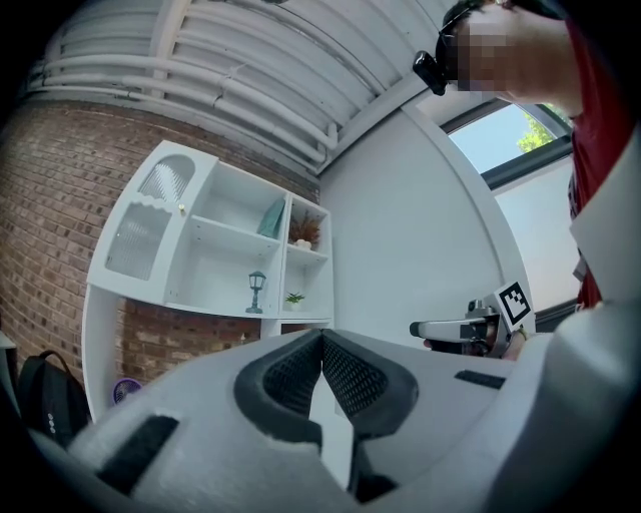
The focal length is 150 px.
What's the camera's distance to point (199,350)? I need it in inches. 21.4 in.
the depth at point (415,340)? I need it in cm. 56.3 cm.
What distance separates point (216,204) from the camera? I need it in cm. Point (216,204) sits about 73.6 cm away.
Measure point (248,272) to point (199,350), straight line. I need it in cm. My estimate is 47.6 cm.
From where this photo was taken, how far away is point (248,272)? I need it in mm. 769 mm.
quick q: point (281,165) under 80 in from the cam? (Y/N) Y.
